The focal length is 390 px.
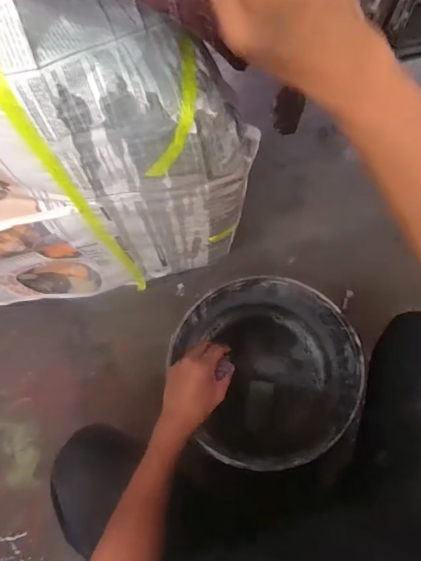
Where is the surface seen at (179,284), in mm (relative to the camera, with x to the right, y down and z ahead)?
(-75, 11, 951)

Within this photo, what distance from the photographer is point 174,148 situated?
449mm

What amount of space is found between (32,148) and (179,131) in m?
0.158

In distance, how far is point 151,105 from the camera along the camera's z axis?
0.399 m

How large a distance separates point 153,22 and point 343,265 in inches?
26.01

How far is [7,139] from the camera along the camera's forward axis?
1.266ft

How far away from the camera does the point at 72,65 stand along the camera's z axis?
1.130 feet

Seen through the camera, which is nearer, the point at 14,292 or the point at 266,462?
the point at 266,462

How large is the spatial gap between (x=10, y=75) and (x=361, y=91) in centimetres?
28.5

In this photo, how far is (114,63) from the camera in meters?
0.365

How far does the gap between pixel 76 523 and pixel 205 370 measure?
0.314m

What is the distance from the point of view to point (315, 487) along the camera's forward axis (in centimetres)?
63.2

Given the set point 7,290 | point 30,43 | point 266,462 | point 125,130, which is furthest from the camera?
point 7,290

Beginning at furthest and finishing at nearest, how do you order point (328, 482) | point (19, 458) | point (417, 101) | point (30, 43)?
point (19, 458) → point (328, 482) → point (30, 43) → point (417, 101)

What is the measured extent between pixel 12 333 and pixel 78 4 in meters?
0.754

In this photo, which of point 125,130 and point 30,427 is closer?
point 125,130

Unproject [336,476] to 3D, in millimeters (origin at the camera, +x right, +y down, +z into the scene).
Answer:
(202, 314, 619)

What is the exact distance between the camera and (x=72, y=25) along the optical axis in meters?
0.347

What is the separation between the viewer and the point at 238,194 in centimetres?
56.6

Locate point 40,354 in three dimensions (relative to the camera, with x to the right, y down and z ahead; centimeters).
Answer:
(-39.4, 17.2, 89.5)

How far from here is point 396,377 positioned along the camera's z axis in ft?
1.919

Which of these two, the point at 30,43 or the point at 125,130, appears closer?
the point at 30,43

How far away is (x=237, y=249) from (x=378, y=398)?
0.497m
